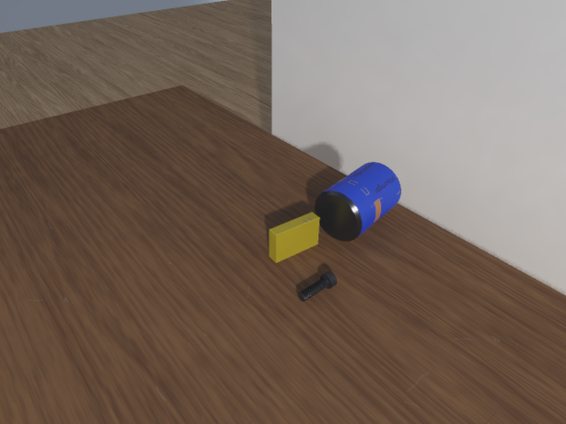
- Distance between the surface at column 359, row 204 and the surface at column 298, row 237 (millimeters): 87
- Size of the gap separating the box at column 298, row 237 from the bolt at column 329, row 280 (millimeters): 58
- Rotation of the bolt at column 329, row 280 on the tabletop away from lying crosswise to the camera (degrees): 41
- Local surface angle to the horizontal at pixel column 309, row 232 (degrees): 90
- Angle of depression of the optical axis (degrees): 35
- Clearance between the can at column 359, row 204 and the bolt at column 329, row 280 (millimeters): 71
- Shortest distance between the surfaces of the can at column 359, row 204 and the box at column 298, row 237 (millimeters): 17
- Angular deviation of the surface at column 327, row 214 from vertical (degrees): 0
